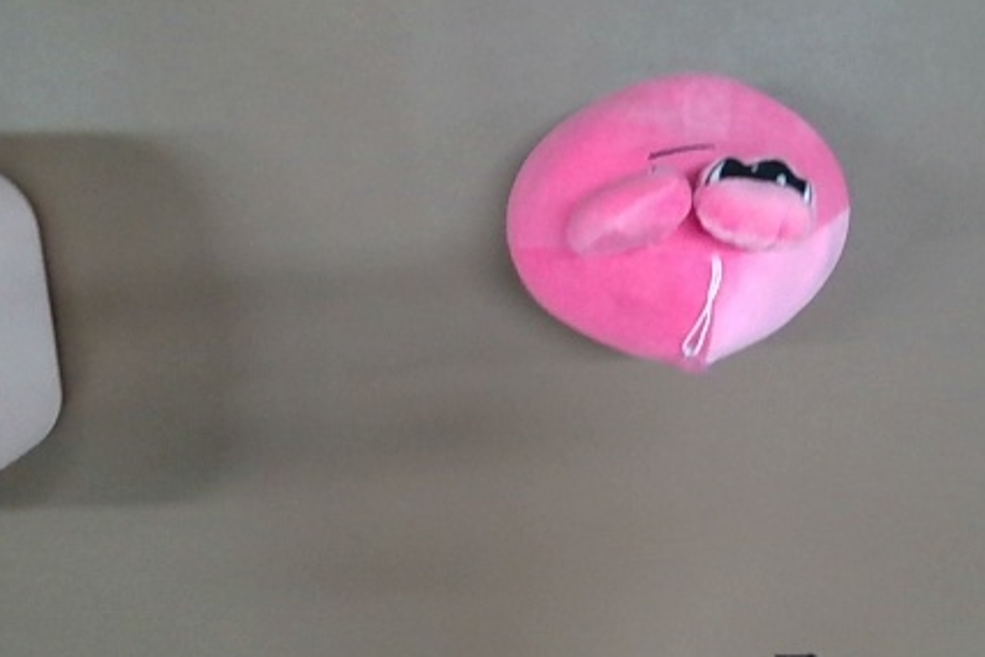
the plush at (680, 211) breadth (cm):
17.3
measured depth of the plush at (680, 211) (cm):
41.7
